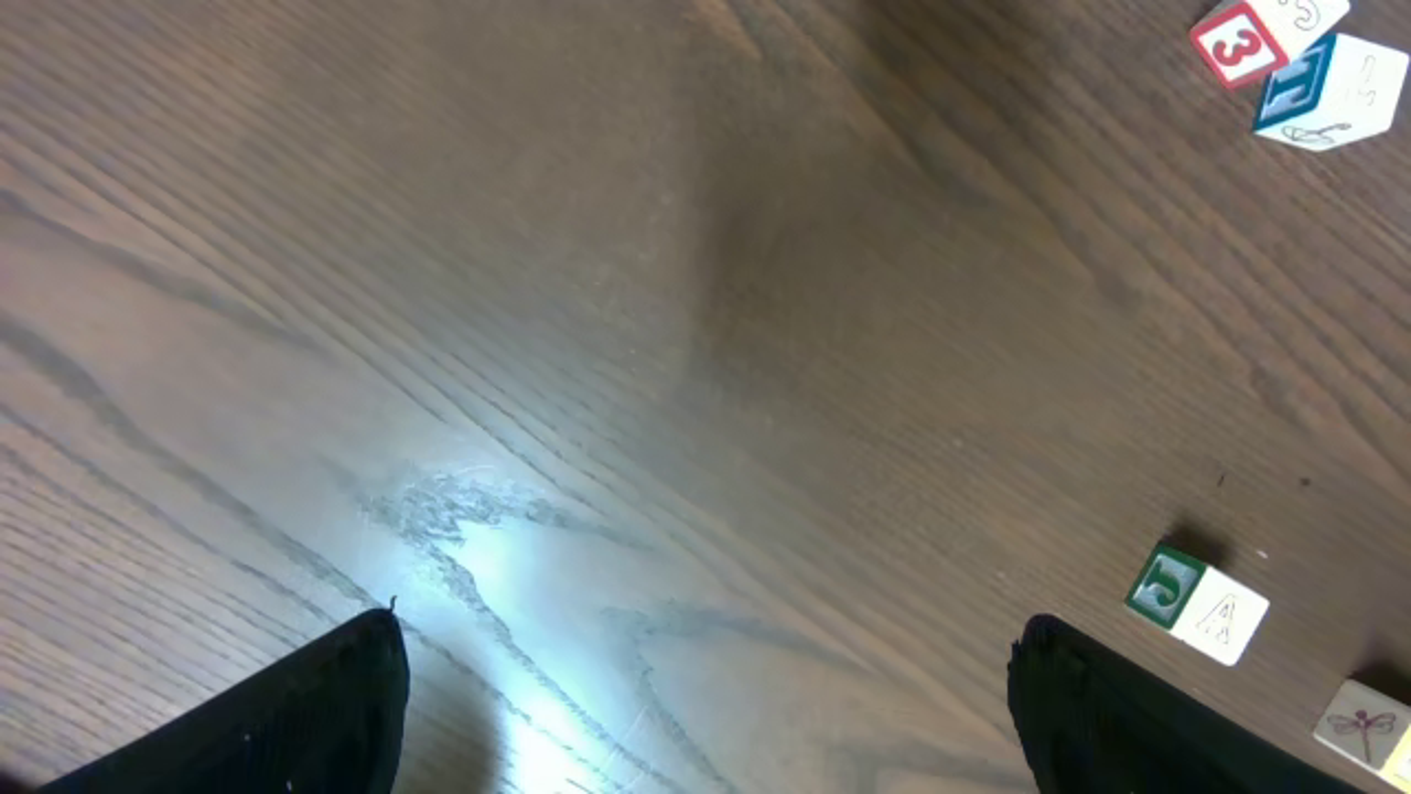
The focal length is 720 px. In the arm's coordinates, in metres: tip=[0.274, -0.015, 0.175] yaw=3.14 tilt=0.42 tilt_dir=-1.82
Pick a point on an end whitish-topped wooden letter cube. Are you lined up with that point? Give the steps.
End whitish-topped wooden letter cube: pixel (1257, 34)
Where the gripper would land: (658, 459)
Error right in the picture: about 0.219 m
Error up in the picture: about 0.160 m
Picture right, in the arm's axes = (cos(yaw), sin(yaw)) = (cos(3.14), sin(3.14)) = (-1.000, 0.002)
Picture up, in the arm's axes = (-sin(yaw), cos(yaw)) = (-0.002, -1.000)
Move = error right * picture right + error up * picture up = 0.219 * (-1.000, 0.002) + 0.160 * (-0.002, -1.000) = (-0.219, -0.160) m
Target = tip + move = (0.274, -0.015) + (-0.219, -0.160) = (0.055, -0.175) m
Length of the move = sqrt((-0.219)^2 + (-0.160)^2) = 0.271 m
Lined up (within 0.02 m)? 0.271 >= 0.02, so no
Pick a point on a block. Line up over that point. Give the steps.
Block: pixel (1207, 609)
Where the gripper would land: (658, 459)
Error right in the picture: about 0.207 m
Error up in the picture: about -0.055 m
Picture right, in the arm's axes = (cos(yaw), sin(yaw)) = (cos(3.14), sin(3.14)) = (-1.000, 0.002)
Picture up, in the arm's axes = (-sin(yaw), cos(yaw)) = (-0.002, -1.000)
Move = error right * picture right + error up * picture up = 0.207 * (-1.000, 0.002) + (-0.055) * (-0.002, -1.000) = (-0.207, 0.055) m
Target = tip + move = (0.274, -0.015) + (-0.207, 0.055) = (0.067, 0.040) m
Length of the move = sqrt((-0.207)^2 + 0.055^2) = 0.214 m
Already lined up (within 0.02 m)? 0.214 >= 0.02, so no
